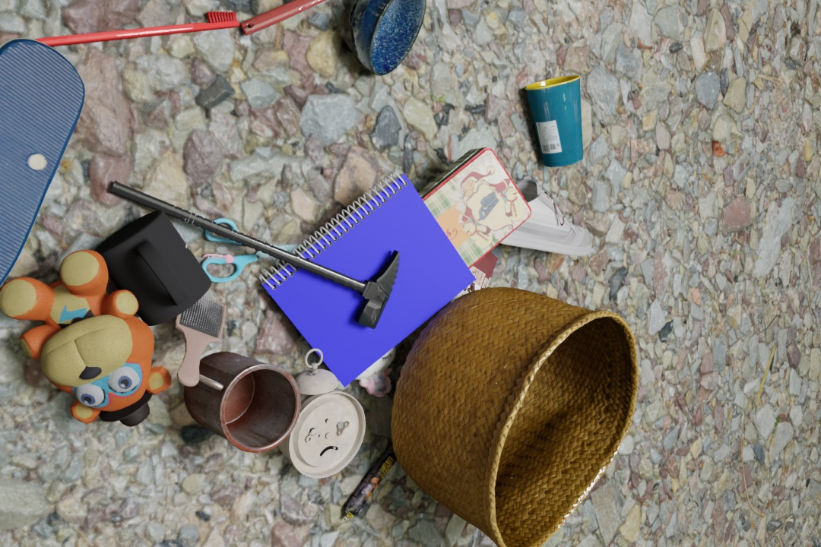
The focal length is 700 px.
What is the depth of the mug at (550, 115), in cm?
103.2
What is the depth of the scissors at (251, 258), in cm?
79.5
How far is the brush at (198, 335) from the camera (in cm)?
70.2
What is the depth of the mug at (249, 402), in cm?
73.1
